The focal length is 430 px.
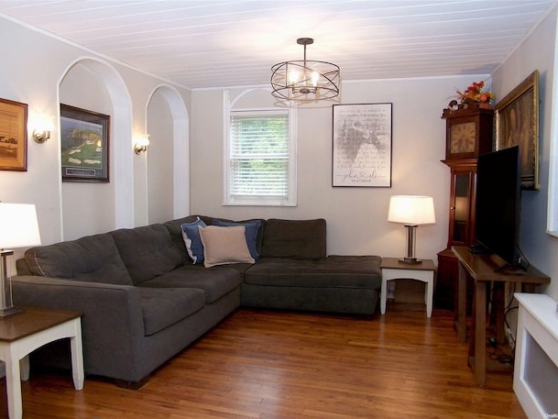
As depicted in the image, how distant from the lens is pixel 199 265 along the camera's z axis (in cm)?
443

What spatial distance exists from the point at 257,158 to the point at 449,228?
233 centimetres

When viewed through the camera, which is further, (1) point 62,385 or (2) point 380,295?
(2) point 380,295

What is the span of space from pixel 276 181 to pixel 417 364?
2.76 meters

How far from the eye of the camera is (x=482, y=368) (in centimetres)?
275

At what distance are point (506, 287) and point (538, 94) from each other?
1.56 m

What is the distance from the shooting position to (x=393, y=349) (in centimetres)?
337

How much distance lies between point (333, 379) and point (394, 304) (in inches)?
76.9

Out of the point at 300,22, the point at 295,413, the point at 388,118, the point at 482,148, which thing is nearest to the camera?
the point at 295,413

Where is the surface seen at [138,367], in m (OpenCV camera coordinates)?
(-0.88, 0.99, 2.71)

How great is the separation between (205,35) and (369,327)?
2.83 metres

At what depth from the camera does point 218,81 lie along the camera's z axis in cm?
492

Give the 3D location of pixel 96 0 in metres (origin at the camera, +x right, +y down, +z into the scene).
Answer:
(-1.14, -1.31, 2.71)

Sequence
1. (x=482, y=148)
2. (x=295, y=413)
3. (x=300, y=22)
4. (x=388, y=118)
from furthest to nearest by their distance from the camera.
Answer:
(x=388, y=118)
(x=482, y=148)
(x=300, y=22)
(x=295, y=413)

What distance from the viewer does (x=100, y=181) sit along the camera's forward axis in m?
4.08

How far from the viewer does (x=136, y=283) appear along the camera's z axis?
368cm

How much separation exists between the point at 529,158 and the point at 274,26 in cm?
204

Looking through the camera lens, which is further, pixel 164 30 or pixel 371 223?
pixel 371 223

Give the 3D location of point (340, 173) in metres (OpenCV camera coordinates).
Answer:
(0.71, -0.41, 4.94)

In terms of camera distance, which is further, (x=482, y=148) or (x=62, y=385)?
(x=482, y=148)

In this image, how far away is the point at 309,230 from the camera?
4793mm

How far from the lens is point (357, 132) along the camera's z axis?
16.0ft

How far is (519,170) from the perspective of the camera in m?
2.60
